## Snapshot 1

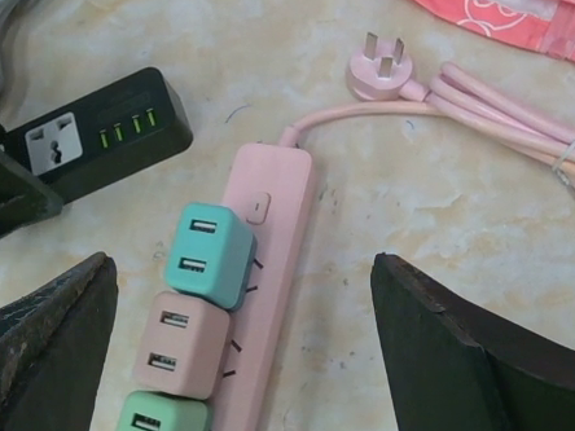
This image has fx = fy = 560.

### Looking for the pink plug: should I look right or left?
right

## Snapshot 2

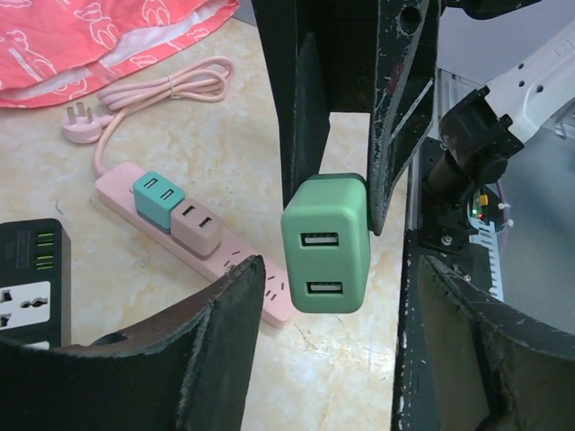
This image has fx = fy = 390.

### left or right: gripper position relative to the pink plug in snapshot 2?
right

